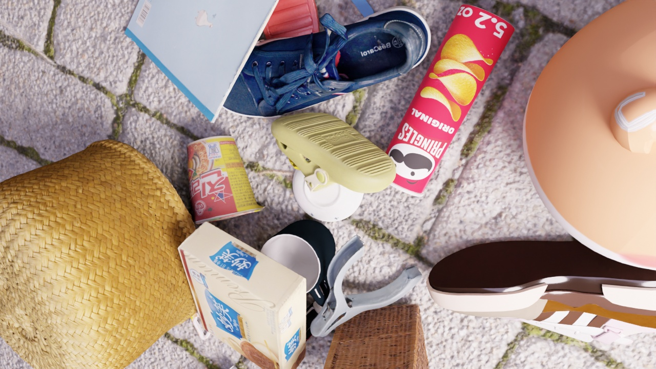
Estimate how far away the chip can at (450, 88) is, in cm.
56.8
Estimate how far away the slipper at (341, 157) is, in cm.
59.4
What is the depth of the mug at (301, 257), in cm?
64.1
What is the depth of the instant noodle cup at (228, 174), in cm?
66.1
